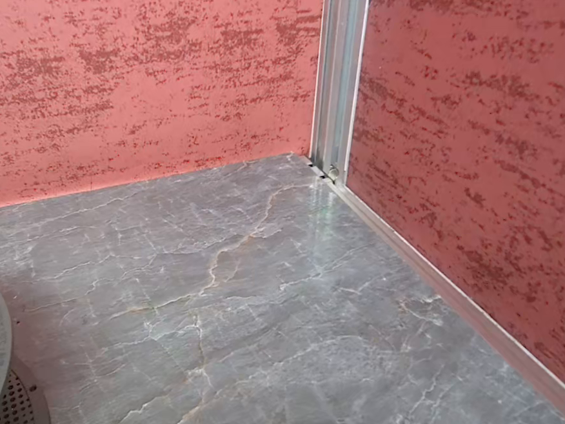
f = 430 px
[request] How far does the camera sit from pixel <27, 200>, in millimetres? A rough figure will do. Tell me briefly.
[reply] Looking through the camera, pixel <27, 200> is about 429 mm away.
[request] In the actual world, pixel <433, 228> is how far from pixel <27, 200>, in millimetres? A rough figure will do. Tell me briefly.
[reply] A string stretched from pixel <433, 228> to pixel <27, 200> would measure 406 mm.
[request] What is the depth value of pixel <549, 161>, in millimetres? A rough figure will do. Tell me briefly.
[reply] Pixel <549, 161> sits 322 mm from the camera.
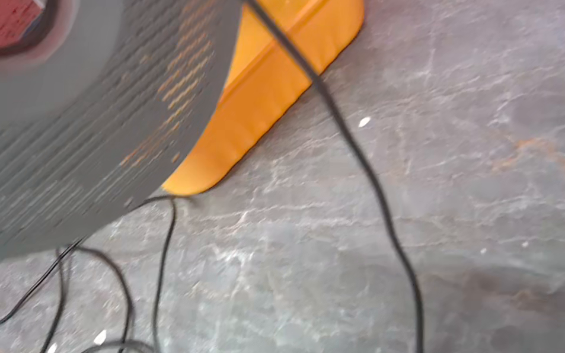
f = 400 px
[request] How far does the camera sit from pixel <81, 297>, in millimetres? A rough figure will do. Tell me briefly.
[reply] Looking through the camera, pixel <81, 297> is about 305 mm away.
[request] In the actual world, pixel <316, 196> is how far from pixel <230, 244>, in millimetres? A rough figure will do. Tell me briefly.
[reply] A string stretched from pixel <316, 196> to pixel <230, 244> would measure 68 mm.
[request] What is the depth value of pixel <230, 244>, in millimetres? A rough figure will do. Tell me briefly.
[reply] Pixel <230, 244> sits 280 mm from the camera.
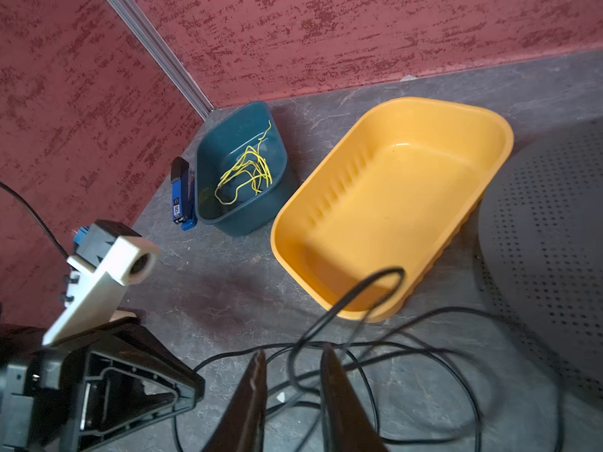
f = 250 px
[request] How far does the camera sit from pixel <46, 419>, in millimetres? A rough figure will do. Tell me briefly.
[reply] Looking through the camera, pixel <46, 419> is about 158 mm away.
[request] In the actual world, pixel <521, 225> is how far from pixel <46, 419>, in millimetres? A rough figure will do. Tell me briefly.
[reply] A string stretched from pixel <521, 225> to pixel <46, 419> would measure 350 mm.
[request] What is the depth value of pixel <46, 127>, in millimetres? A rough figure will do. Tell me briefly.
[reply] Pixel <46, 127> sits 480 mm from the camera.
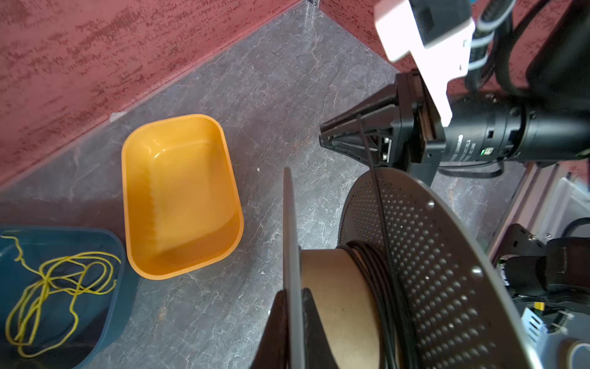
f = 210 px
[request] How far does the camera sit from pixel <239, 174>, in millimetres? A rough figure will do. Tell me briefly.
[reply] Looking through the camera, pixel <239, 174> is about 414 mm away.
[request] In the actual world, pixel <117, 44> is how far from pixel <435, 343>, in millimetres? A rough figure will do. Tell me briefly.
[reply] A string stretched from pixel <117, 44> to pixel <435, 343> would measure 556 mm.
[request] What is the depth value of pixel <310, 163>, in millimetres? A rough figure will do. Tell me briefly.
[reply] Pixel <310, 163> sits 436 mm from the camera.
